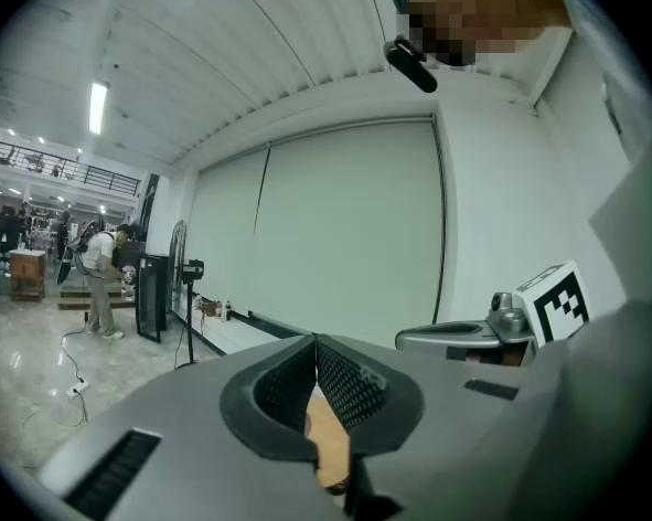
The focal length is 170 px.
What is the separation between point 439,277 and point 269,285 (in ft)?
4.79

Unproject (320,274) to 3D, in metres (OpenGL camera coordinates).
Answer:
(-0.046, -0.116, -1.388)

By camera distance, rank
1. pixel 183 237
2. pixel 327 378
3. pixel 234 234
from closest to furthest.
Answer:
1. pixel 327 378
2. pixel 183 237
3. pixel 234 234

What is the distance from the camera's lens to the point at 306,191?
149.4 cm

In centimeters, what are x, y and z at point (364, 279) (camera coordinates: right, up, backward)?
(29.6, -14.8, -125.8)

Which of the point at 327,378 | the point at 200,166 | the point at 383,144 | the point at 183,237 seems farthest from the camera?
the point at 200,166

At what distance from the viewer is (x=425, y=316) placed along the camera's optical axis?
108.8cm

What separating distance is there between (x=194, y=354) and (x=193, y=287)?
1136 millimetres

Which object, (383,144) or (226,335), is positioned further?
(226,335)

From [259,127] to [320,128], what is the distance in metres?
0.73

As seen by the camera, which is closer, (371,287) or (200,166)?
(371,287)

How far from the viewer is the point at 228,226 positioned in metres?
1.89

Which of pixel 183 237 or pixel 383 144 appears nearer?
pixel 183 237

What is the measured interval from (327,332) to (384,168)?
1.45 meters

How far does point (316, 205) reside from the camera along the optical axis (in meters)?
1.44

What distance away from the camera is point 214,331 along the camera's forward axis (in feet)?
5.31

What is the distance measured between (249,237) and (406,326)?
5.637ft

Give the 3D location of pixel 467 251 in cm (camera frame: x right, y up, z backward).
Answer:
(84.2, 5.2, -83.5)

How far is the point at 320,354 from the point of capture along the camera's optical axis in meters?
0.10

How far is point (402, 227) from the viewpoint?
3.881 ft

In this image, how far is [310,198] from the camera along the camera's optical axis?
4.822 feet

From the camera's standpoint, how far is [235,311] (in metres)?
1.77

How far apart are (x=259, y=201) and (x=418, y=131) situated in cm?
172.4
